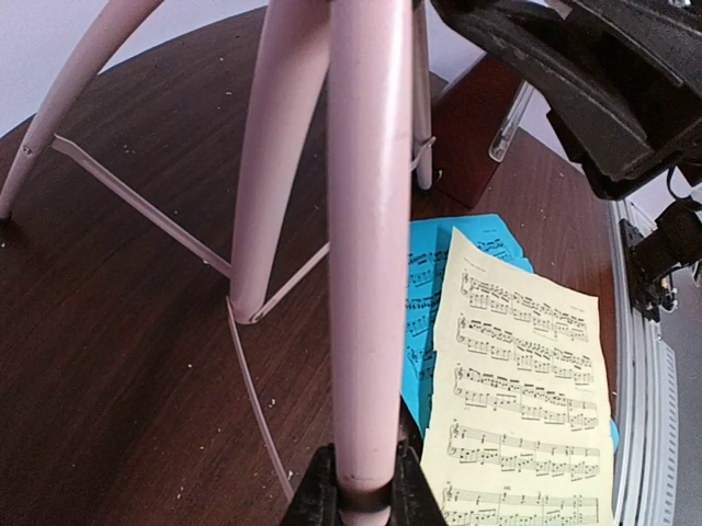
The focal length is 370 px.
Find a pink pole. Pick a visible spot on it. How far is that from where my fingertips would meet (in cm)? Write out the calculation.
Where the fingertips would meet: pixel (364, 462), depth: about 9.3 cm
Pink pole: pixel (371, 32), depth: about 4.3 cm
Ahead = object depth - fingertip depth = 4.3 - 9.3 = -5.0 cm
Right of the fingertips: about 0.0 cm
Down from the fingertips: about -8.5 cm
Distance = sqrt(ahead^2 + right^2 + down^2) = sqrt((-5.0)^2 + 0.0^2 + (-8.5)^2) = 9.9 cm
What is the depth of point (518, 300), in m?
0.335
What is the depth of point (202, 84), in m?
0.359
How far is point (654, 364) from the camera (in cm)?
37.1
